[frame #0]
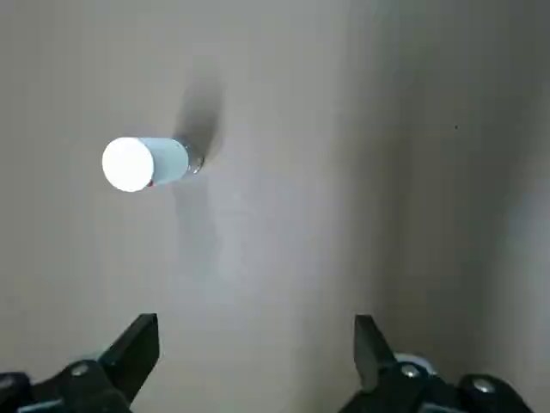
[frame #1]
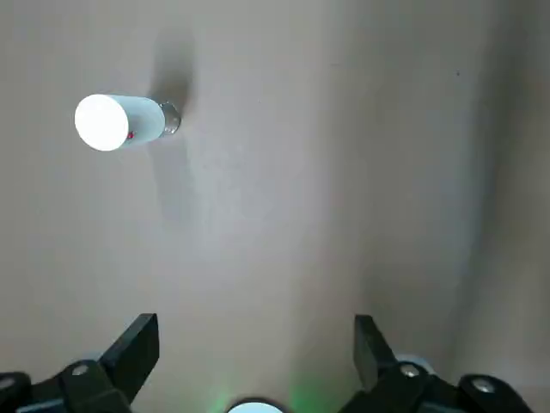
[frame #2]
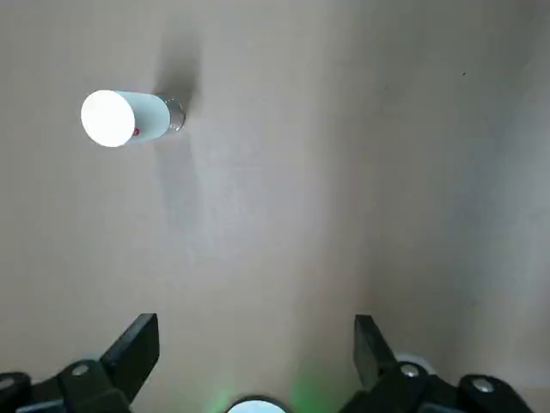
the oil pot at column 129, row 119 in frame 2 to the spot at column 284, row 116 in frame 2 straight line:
0.241 metres
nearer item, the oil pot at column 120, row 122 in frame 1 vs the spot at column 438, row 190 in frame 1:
the oil pot at column 120, row 122 in frame 1
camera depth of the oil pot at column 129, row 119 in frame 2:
0.357 metres
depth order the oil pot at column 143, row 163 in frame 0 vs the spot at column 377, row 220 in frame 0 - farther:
the spot at column 377, row 220 in frame 0
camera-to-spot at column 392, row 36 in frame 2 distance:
0.481 metres
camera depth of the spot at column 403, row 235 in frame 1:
0.572 metres
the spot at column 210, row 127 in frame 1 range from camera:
0.529 metres
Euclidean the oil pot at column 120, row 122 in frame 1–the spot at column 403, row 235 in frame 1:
0.462 metres
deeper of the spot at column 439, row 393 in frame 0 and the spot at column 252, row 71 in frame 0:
the spot at column 252, row 71 in frame 0
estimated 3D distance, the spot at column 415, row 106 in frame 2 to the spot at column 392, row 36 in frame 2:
0.108 metres
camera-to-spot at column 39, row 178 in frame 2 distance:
0.564 metres
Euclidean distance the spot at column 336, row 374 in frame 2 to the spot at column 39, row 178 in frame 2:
0.657 metres
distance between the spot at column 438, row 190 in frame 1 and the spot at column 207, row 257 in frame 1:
0.410 metres
